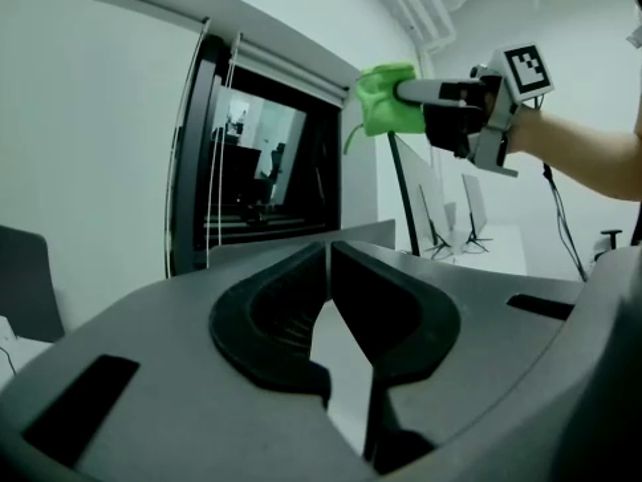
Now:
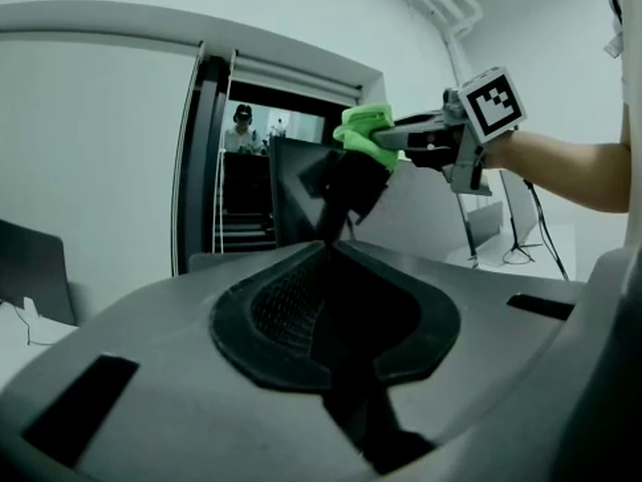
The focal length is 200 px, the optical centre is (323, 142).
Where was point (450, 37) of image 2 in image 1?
[423, 53]
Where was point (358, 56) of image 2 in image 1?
[354, 61]
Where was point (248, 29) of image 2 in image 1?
[262, 17]
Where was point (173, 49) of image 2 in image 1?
[175, 21]
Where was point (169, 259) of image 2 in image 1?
[162, 262]
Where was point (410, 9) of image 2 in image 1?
[394, 22]
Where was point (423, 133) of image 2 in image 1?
moved
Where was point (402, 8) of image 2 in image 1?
[388, 20]
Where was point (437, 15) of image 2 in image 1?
[415, 30]
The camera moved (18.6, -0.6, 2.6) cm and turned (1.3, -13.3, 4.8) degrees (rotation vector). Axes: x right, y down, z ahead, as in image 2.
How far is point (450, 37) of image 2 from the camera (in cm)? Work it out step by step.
In image 1: (423, 53)
Lens distortion: too large to triangulate
Estimated depth ≈ 170.3 cm
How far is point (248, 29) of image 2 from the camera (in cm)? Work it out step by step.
In image 1: (262, 17)
Lens distortion: too large to triangulate
Estimated depth ≈ 70.9 cm
